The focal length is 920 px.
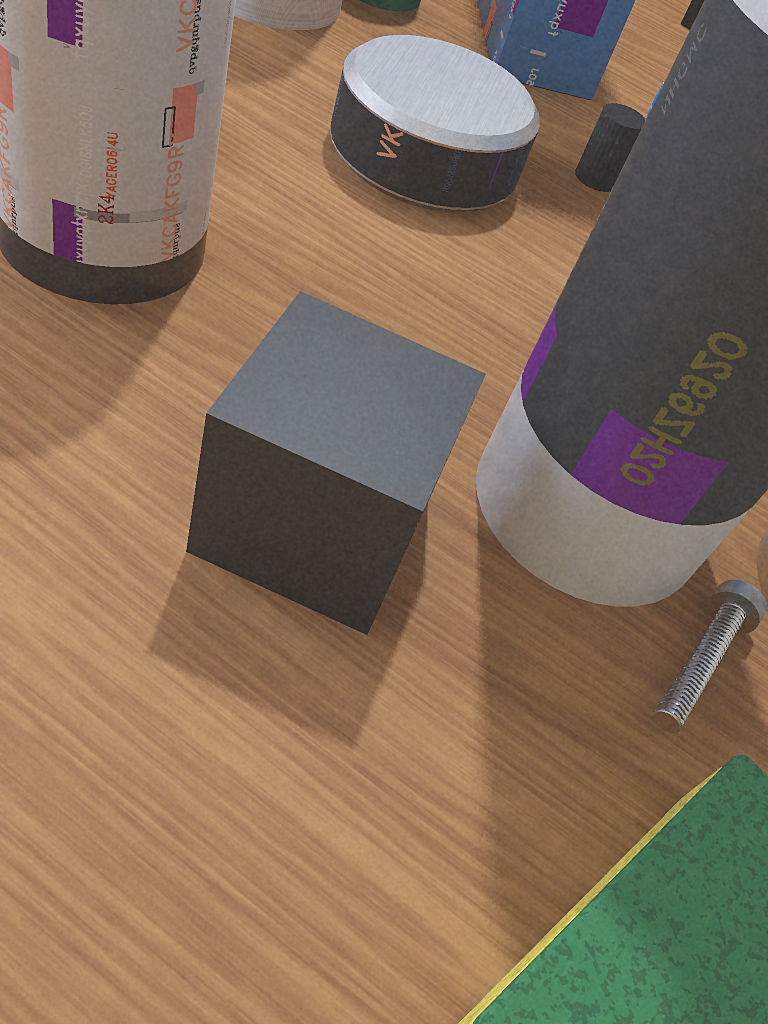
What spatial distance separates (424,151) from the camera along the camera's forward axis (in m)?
0.36

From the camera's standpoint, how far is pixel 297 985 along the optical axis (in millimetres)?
189

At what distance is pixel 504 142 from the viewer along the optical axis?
1.200ft

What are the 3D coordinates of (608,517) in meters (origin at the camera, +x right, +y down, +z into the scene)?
(0.060, 0.001, 0.246)

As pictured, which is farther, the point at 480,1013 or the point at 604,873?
the point at 604,873

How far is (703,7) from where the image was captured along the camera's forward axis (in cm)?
18.8

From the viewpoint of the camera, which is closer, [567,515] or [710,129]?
[710,129]

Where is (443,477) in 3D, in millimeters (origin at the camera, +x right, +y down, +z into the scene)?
(19, -11, 289)

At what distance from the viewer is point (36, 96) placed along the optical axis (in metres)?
0.25

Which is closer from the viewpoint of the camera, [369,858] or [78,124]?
[369,858]

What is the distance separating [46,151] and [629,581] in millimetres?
205

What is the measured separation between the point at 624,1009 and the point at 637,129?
35.6 centimetres

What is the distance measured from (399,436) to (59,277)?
0.14 meters

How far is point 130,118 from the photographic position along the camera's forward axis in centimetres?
25.3

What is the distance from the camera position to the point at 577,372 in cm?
23.1

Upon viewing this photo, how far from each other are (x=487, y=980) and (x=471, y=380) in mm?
140

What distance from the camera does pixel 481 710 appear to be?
24.0 cm
